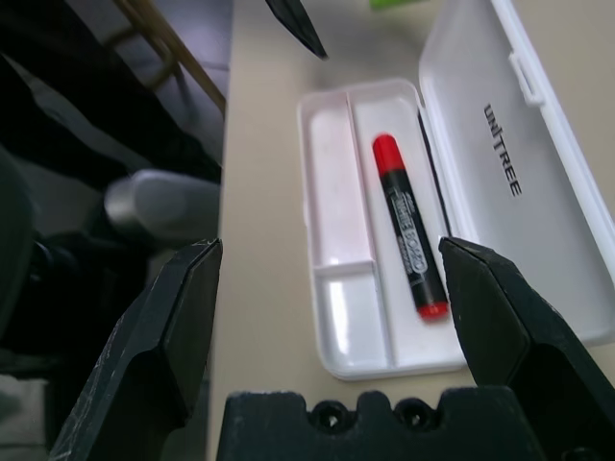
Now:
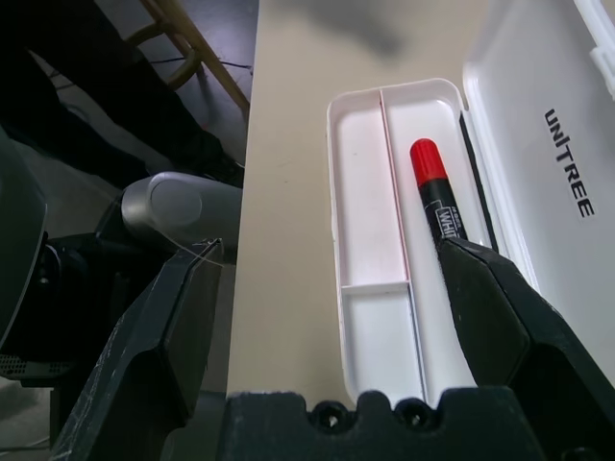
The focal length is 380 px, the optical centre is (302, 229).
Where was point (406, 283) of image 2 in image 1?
[372, 262]
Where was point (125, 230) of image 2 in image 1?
[111, 228]
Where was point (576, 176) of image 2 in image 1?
[508, 161]
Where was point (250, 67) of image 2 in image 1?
[227, 67]
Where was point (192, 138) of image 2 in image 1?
[173, 140]
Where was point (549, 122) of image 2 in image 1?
[487, 116]
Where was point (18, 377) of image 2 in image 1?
[11, 372]
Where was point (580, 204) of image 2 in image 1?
[512, 185]
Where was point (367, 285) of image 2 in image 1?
[337, 265]
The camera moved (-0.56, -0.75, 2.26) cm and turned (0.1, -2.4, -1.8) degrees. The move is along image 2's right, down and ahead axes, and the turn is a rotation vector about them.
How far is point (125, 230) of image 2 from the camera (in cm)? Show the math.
Same point in image 1: (111, 228)
Lens distortion: small
With the camera's turn undone = (111, 228) rotated by (-0.1, 2.4, 1.8) degrees = (131, 223)
Disparity in y = 223 - 230 = -7 px, too small to triangulate
Depth by eye ≈ 40.3 cm
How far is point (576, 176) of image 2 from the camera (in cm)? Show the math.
Same point in image 1: (508, 161)
Lens distortion: small
With the camera's turn undone = (508, 161) rotated by (-0.1, 2.4, 1.8) degrees = (531, 167)
Disparity in x = 531 - 576 = -45 px
Pixels from centre = 531 - 302 = 229 px
Depth = (focal length * move right - pixels from centre * move ahead) / disparity = (380 * (-0.56) - 229 * 2.26) / (-45) = (-212.8 - 517.54) / (-45) = -730.34 / (-45) = 16.2 cm
